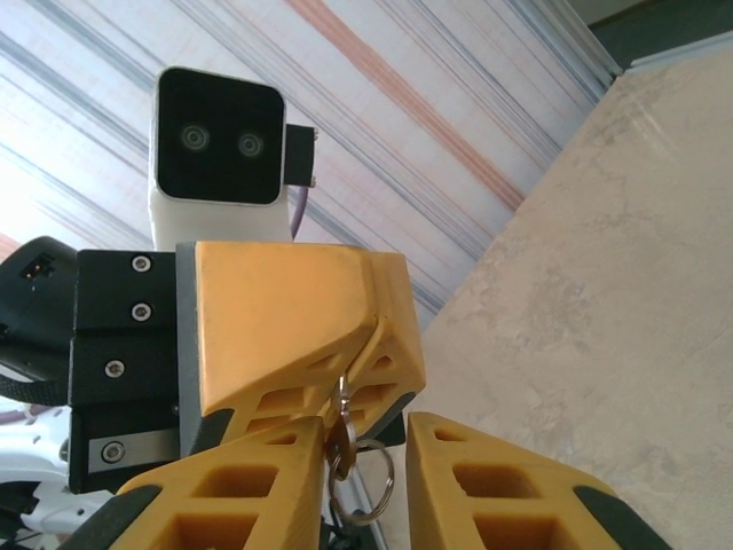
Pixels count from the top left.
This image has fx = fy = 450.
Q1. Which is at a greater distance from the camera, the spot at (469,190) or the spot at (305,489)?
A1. The spot at (469,190).

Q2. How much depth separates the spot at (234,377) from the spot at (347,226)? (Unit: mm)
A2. Roughly 633 mm.

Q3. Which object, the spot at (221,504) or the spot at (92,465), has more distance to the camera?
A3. The spot at (92,465).

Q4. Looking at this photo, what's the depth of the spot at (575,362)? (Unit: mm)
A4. Roughly 441 mm.

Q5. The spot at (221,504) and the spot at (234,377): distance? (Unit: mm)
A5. Roughly 23 mm.

